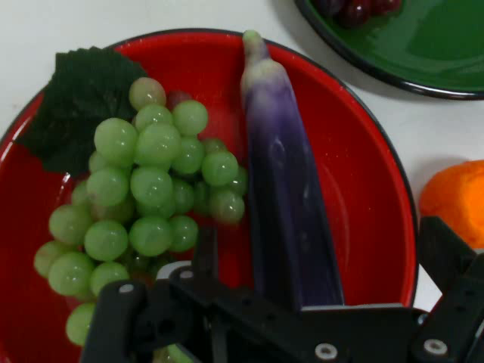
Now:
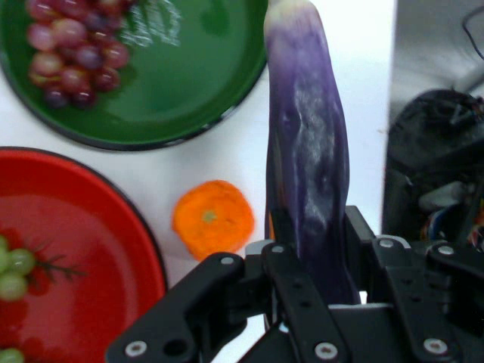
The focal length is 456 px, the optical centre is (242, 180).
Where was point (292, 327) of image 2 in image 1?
on the gripper
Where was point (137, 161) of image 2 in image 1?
[388, 108]
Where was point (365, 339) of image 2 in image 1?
on the gripper
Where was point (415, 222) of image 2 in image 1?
out of view
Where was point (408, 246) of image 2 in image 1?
on the gripper
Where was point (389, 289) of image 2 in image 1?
on the gripper
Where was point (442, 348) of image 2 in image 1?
on the gripper
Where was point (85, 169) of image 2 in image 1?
[350, 95]
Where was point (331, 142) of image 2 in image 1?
out of view
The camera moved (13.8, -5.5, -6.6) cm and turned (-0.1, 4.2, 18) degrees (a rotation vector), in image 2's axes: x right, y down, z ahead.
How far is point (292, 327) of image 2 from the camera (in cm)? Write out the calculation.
Match in image 1: it moves with the camera, so can't triangulate
Estimated depth ≈ 10.1 cm
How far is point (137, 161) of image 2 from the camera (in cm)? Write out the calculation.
Match in image 1: (388, 108)
Lens distortion: small
Corrected for the turn = (388, 108) rotated by (0.1, -4.2, -18) degrees = (324, 73)
Parallax in x = 324 - 137 = 187 px
Pixels from centre = 324 - 242 = 82 px
Depth = (focal length × move right - pixels from centre × move ahead) / parallax = (456 × 13.8 - 82 × (-6.6)) / 187 = (6292.8 - (-541.2)) / 187 = 6834 / 187 = 36.5 cm
